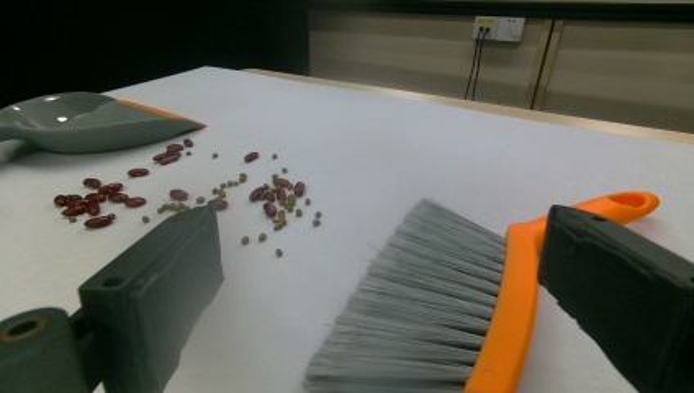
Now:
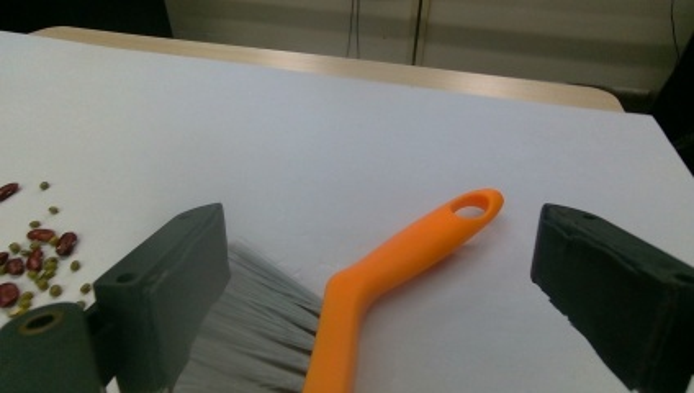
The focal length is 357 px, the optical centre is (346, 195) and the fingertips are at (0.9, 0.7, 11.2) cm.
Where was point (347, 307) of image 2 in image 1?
[524, 245]
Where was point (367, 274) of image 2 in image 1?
[536, 229]
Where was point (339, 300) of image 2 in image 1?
[520, 239]
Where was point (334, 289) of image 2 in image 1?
[514, 232]
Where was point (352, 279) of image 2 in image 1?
[528, 228]
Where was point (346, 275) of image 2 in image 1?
[522, 226]
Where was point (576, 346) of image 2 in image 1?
out of view
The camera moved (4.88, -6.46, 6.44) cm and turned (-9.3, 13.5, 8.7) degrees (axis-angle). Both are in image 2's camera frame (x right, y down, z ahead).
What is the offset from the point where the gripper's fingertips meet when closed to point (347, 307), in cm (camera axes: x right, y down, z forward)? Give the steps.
Same point in image 1: (524, 245)
Lens distortion: small
Without the rotation = (524, 245) rotated by (9.3, -13.5, -8.7) degrees = (429, 166)
Parallax in y = 166 − 307 = -141 px
Pixels from centre = 166 − 195 = -29 px
Depth = (focal length × move down − pixels from centre × move ahead) ÷ parallax = (357 × (-6.46) − (-29) × 6.44) ÷ (-141) = (-2306.22 − (-186.76)) ÷ (-141) = -2119.46 ÷ (-141) = 15.0 cm
Right of the camera = (x − centre x) × depth ÷ focal length = (347 − 346) × 15.0 ÷ 357 = 0.0 cm
Down from the camera = (y − centre y) × depth ÷ focal length = (307 − 195) × 15.0 ÷ 357 = 4.7 cm
From the fingertips = (right, down, depth) − fingertips = (0.0, 4.7, 15.0) − (0.9, 0.7, 11.2) = (-0.9, 4.0, 3.8) cm
Between the fingers? no
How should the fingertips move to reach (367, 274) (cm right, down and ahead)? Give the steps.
Same point in image 1: (536, 229)
Lens distortion: small
Without the rotation = (536, 229) rotated by (9.3, -13.5, -8.7) degrees = (438, 150)
Parallax in y = 150 − 274 = -124 px
Pixels from centre = 150 − 195 = -45 px
Depth = (focal length × move down − pixels from centre × move ahead) ÷ parallax = (357 × (-6.46) − (-45) × 6.44) ÷ (-124) = (-2306.22 − (-289.8)) ÷ (-124) = -2016.42 ÷ (-124) = 16.3 cm
Right of the camera = (x − centre x) × depth ÷ focal length = (367 − 346) × 16.3 ÷ 357 = 1.0 cm
Down from the camera = (y − centre y) × depth ÷ focal length = (274 − 195) × 16.3 ÷ 357 = 3.6 cm
From the fingertips = (right, down, depth) − fingertips = (1.0, 3.6, 16.3) − (0.9, 0.7, 11.2) = (0.1, 2.9, 5.1) cm
Between the fingers? no
